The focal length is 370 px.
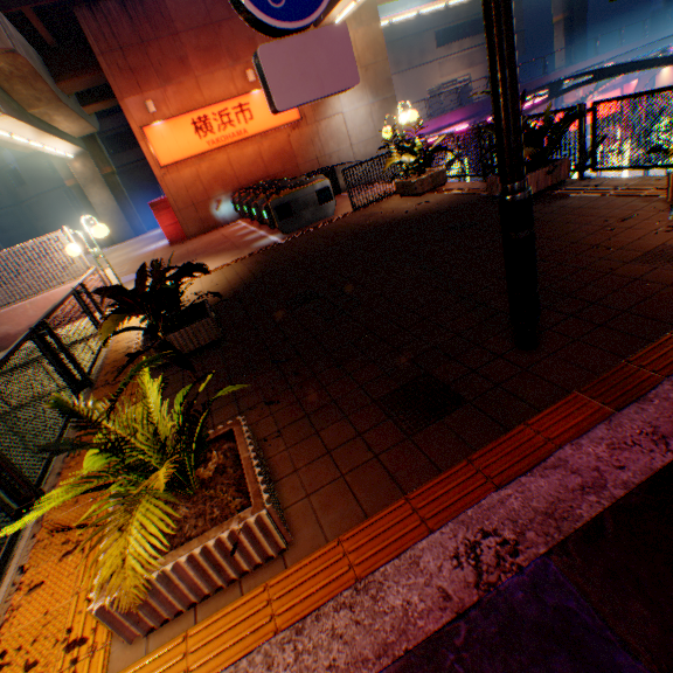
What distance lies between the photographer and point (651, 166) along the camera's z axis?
20.1ft

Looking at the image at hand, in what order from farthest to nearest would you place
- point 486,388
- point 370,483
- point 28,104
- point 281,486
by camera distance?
1. point 28,104
2. point 486,388
3. point 281,486
4. point 370,483

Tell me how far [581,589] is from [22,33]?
2311 cm

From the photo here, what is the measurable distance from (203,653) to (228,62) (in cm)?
1942

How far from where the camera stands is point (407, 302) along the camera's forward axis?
16.2 feet

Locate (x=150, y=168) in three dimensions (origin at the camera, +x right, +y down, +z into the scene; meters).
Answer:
(-18.39, -16.52, 36.55)

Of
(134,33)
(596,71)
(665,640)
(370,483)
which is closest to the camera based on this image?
(665,640)

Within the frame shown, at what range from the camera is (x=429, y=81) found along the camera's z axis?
44.1 m

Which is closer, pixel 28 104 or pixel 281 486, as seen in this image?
pixel 281 486

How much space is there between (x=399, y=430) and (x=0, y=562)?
3438 mm

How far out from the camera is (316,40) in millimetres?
1913

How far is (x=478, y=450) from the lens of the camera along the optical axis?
8.59 ft

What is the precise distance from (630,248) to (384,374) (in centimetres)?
330

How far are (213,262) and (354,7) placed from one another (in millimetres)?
12691

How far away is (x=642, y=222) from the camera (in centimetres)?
482

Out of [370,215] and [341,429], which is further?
[370,215]

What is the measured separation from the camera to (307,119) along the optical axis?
57.7 ft

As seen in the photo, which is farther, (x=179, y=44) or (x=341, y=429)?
(x=179, y=44)

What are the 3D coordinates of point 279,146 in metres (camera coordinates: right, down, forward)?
(-2.68, -8.94, 17.51)

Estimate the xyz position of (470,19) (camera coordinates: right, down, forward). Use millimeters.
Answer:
(15530, -36910, 43428)

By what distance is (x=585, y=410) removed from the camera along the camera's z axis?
8.62ft

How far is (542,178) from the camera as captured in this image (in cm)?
690

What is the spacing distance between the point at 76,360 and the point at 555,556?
20.4ft
